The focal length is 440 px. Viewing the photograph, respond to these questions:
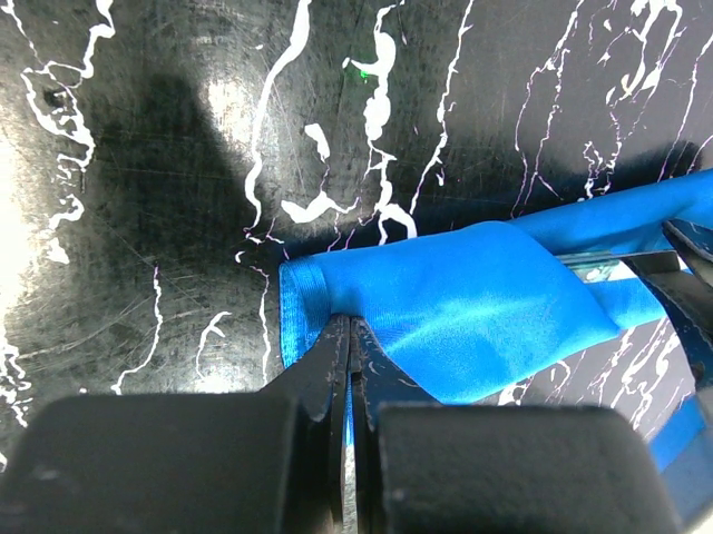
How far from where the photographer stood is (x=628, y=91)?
17.2cm

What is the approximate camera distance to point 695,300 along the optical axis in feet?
0.570

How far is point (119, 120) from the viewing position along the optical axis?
0.326 feet

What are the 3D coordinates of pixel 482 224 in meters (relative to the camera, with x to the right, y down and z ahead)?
(0.046, -0.017, 0.160)

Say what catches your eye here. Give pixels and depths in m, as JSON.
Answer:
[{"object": "case", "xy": [468, 300], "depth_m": 0.147}]

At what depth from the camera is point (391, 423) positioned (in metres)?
0.035

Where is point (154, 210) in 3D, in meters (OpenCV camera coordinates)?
(-0.053, -0.016, 0.112)

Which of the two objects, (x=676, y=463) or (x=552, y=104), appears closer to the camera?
(x=676, y=463)

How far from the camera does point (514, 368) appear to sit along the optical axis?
6.77 inches

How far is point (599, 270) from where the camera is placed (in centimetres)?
18.0

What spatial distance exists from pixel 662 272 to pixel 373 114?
0.502 feet

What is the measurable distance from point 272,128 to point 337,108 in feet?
0.063

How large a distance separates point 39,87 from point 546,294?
6.36 inches

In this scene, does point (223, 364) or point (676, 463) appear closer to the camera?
point (676, 463)

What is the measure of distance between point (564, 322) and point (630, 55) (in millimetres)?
105

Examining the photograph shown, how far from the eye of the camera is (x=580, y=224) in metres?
0.173

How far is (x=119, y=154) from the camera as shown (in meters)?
0.102

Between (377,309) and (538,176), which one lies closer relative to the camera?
(377,309)
